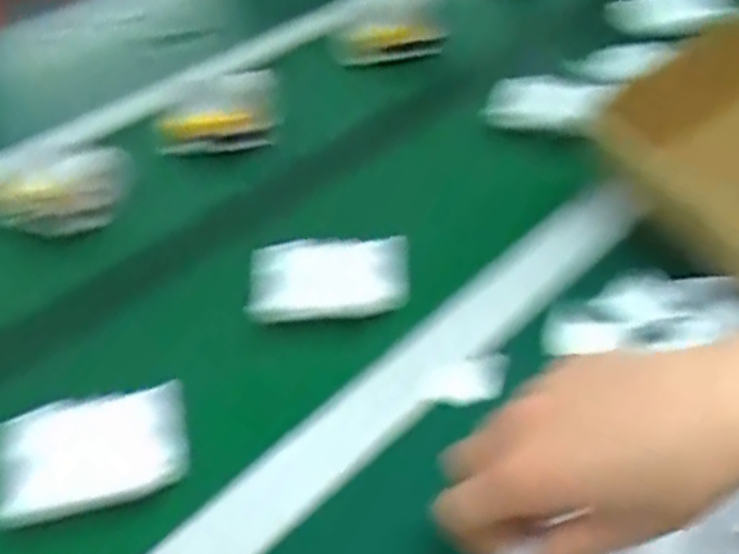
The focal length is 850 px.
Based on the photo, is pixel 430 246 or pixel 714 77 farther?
pixel 430 246

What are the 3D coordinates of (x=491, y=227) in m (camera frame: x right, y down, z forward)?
(0.149, -0.061, 1.056)

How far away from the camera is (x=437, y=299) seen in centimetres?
117.4

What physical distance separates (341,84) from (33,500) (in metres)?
0.64

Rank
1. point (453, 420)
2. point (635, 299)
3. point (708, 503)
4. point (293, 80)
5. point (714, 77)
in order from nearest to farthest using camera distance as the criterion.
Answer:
point (708, 503), point (453, 420), point (635, 299), point (714, 77), point (293, 80)

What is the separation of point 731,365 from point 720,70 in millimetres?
442

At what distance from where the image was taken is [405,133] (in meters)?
0.97

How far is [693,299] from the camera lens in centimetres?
53.2

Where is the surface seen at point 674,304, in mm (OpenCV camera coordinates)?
(188, 17, 537)

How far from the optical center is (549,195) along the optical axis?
0.94 meters

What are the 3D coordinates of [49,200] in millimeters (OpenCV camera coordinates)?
(-242, -58, 635)

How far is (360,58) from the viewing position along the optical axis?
0.90m

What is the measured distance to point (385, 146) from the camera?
1006 mm

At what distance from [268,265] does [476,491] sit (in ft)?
0.78

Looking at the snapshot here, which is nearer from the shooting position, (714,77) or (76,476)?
(76,476)

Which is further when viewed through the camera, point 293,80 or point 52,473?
point 293,80

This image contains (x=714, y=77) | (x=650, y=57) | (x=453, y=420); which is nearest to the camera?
(x=453, y=420)

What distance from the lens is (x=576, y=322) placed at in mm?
531

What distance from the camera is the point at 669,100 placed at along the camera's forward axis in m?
0.77

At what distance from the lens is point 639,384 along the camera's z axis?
13.50 inches

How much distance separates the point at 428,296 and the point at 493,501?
2.718 feet

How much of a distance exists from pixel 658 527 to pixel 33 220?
488 millimetres

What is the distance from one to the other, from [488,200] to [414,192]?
9.4cm
